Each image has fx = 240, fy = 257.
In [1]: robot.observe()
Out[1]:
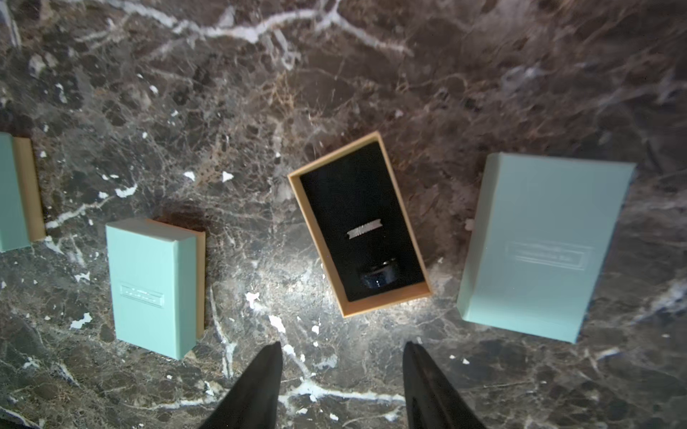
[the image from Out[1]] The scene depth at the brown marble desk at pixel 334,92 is 5 inches.
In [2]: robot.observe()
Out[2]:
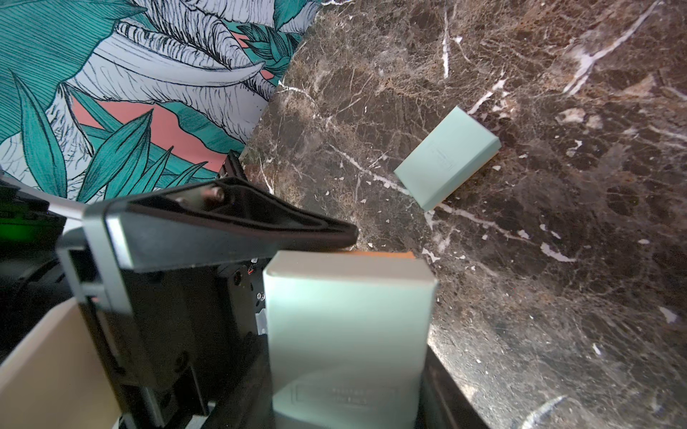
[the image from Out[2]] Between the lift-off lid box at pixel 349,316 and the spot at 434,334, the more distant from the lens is the spot at 434,334.
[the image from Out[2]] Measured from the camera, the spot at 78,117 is 18 inches away.
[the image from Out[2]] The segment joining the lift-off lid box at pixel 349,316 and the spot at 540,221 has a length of 8 inches.
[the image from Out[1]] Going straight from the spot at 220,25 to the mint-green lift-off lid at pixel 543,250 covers 8 inches.
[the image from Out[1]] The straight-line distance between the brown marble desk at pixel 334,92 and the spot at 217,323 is 7 inches.
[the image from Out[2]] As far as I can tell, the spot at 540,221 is 7 inches from the camera.
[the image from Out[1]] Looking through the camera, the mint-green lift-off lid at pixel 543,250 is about 4 inches away.
